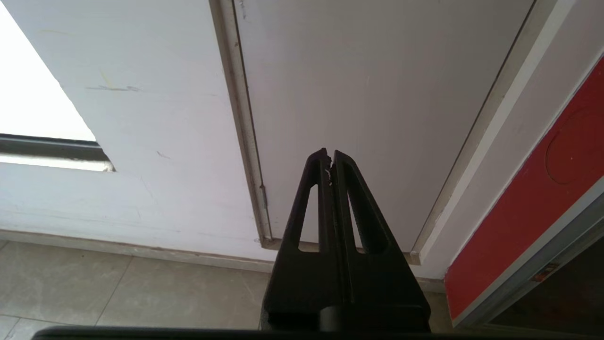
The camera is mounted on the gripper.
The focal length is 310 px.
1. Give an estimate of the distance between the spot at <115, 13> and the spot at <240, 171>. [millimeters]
That's roughly 422 mm.
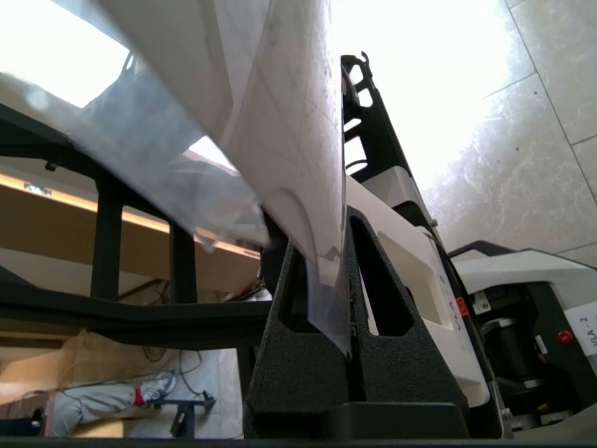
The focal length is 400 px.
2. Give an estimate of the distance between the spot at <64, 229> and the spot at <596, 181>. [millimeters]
That's roughly 1492 mm.
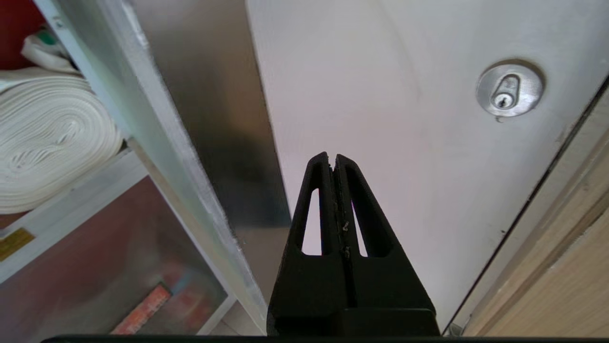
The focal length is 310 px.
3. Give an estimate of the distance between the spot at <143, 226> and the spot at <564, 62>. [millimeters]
That's roughly 800 mm.
